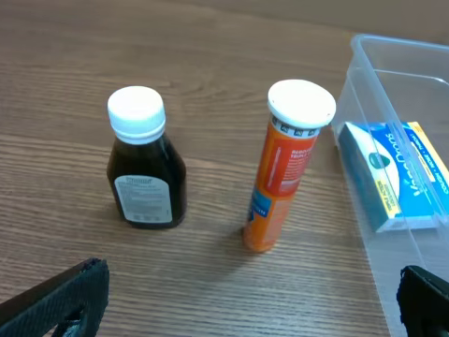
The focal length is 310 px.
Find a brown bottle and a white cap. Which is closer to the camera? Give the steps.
Brown bottle: pixel (146, 167), depth ≈ 18.6 cm
White cap: pixel (136, 106), depth ≈ 16.5 cm
Depths: 16.5 < 18.6
Closer to the camera: white cap
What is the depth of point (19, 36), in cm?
39.4
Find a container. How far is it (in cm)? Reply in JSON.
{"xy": [302, 103], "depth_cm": 14.4}
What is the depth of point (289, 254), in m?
0.241
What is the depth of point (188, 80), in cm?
38.0
